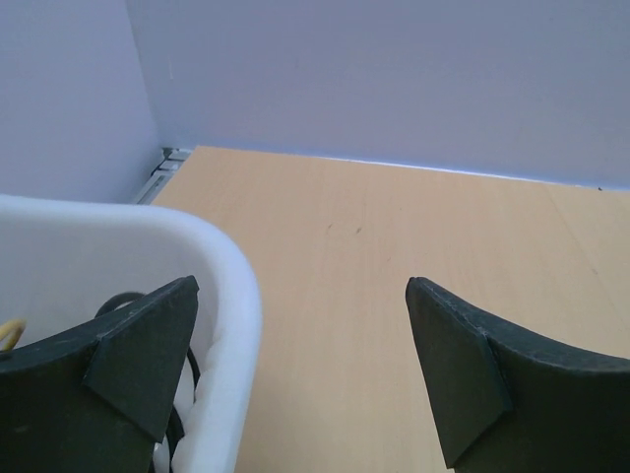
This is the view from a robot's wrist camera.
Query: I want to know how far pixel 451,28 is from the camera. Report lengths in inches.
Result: approx. 17.3 inches
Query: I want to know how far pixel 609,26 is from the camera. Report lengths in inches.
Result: approx. 16.5 inches
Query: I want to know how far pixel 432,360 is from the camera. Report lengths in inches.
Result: approx. 4.8 inches
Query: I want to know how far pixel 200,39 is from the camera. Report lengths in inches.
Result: approx. 19.1 inches
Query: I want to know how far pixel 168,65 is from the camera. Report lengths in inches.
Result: approx. 20.2 inches
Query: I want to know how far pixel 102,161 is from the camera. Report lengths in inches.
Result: approx. 18.5 inches
